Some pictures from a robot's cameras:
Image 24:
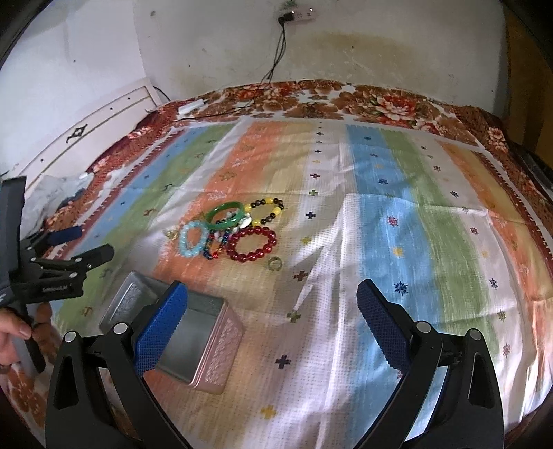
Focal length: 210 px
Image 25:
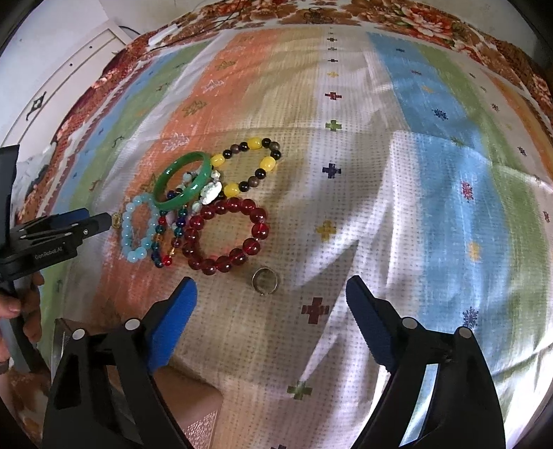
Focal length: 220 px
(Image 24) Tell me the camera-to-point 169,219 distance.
around 37.4 cm
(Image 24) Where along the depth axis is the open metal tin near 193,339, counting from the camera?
around 15.4 cm
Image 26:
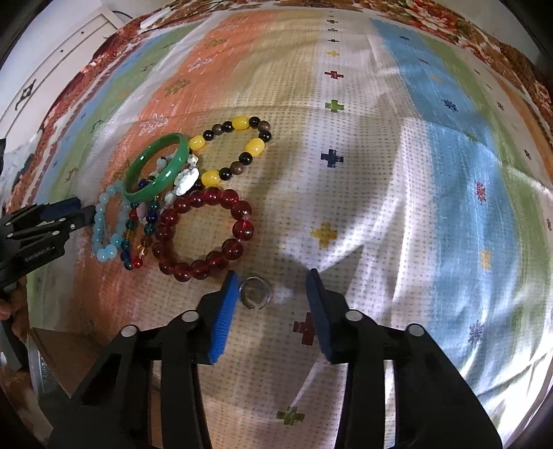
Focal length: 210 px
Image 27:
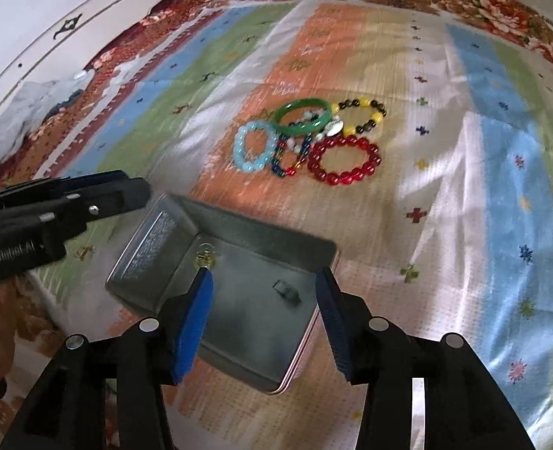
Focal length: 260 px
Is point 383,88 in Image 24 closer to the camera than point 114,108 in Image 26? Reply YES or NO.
NO
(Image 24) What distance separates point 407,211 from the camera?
around 32.3 cm
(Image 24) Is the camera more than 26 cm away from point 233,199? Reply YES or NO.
YES
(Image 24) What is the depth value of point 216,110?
around 84.7 cm
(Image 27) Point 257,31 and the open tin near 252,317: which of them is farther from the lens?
point 257,31
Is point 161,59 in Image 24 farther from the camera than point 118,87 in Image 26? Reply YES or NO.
YES
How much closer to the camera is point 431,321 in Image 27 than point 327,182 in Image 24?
23.8 cm
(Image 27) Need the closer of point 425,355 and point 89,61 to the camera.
point 425,355
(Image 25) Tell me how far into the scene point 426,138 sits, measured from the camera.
around 17.0 cm
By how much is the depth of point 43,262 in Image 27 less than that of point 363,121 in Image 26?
8.3 cm
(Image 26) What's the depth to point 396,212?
around 12.1 cm
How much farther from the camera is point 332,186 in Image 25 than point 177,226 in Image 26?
2.8 cm
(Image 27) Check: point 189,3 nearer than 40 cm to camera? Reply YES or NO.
NO
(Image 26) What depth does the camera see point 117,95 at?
around 23.8 cm
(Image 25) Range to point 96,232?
around 15.3 cm
